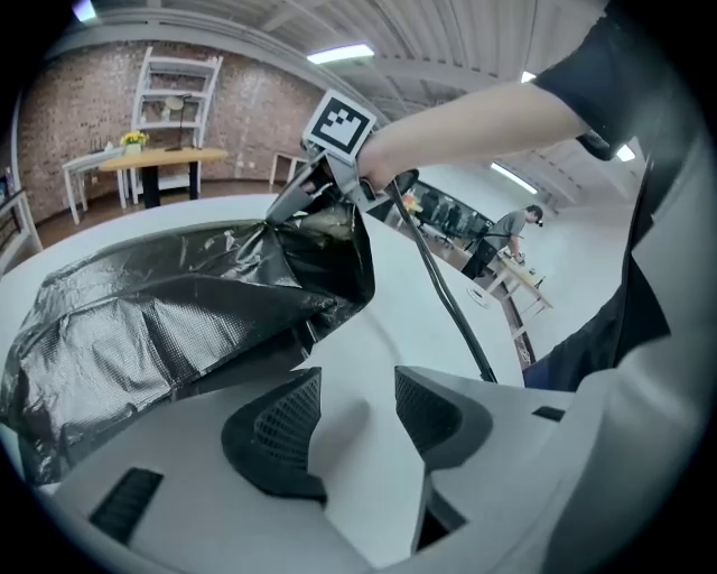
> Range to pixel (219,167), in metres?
Roughly 2.220 m.
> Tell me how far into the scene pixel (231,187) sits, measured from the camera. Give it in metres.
Roughly 2.349 m.
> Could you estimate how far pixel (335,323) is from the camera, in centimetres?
Roughly 15.9 cm.
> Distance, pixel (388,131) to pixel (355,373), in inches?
Roughly 10.3 in.
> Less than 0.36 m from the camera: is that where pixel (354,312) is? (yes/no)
Yes.
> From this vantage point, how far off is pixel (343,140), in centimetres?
Roughly 15.6 cm.
